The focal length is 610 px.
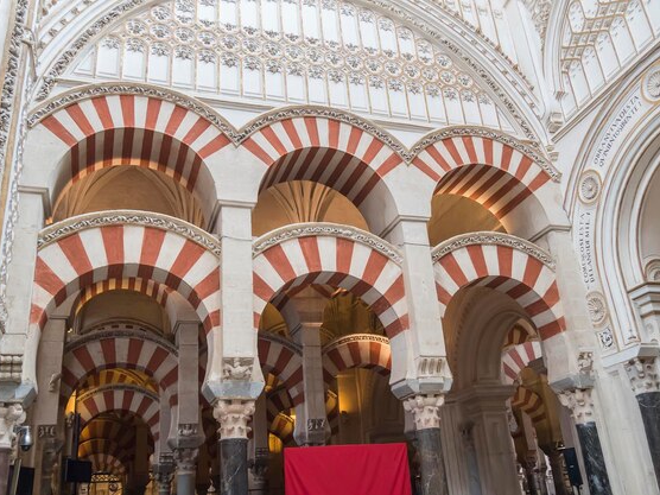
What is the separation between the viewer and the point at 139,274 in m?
6.61

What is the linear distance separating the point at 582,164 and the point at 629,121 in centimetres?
85

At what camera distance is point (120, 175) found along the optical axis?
10586 mm

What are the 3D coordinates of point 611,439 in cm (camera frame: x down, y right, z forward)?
(227, 333, 727)

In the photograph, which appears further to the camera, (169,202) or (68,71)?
(169,202)

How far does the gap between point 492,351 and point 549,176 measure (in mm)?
3279

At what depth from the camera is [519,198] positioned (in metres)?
8.67

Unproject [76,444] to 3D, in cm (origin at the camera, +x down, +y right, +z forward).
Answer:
(288, -371, 887)

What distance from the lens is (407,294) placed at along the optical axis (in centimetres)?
727

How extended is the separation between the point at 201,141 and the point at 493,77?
4772mm

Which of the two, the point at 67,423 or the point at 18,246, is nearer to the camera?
the point at 18,246

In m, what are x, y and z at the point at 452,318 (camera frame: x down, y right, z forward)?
(1.28, 2.20, 11.00)

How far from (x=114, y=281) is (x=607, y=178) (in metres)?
7.02

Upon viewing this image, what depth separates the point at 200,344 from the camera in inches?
375

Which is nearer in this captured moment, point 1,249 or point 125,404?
point 1,249

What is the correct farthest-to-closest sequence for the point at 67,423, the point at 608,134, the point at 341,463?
the point at 67,423
the point at 608,134
the point at 341,463

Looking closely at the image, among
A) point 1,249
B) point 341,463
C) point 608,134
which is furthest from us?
point 608,134

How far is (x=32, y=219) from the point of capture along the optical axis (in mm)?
6147

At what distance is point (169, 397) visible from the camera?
8.96 m

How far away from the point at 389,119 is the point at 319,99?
987 millimetres

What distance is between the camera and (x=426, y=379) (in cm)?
685

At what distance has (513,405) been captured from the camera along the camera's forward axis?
14634 mm

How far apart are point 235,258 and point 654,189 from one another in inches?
204
